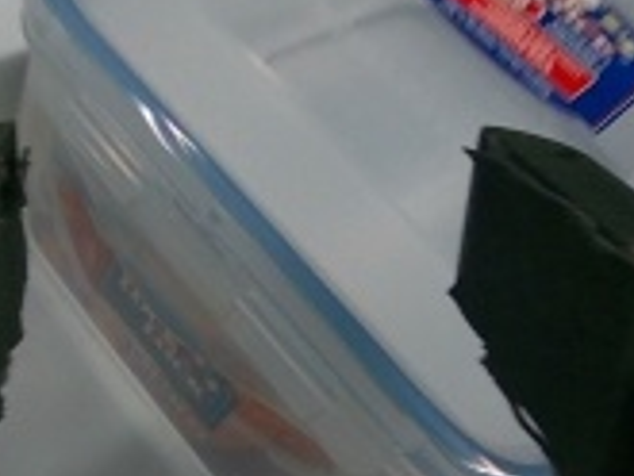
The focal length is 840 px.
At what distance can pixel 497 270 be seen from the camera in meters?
0.104

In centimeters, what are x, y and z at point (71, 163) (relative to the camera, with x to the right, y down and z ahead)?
(-4.6, -1.4, 15.1)

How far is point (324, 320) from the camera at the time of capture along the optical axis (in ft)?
0.424

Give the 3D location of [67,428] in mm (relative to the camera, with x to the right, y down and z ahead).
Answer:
(-50, 38, 163)

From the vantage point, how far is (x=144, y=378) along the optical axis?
0.560ft

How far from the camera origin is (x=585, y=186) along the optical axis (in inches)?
3.76

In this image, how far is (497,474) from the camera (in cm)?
11.5

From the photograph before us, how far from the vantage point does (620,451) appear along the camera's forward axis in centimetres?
8.8

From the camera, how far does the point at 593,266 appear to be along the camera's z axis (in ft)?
0.289

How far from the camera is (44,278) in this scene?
17.8cm

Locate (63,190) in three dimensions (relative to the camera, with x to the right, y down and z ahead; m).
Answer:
(-0.050, -0.009, 0.158)

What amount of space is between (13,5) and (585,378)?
187 millimetres

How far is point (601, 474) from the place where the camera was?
8.9 cm
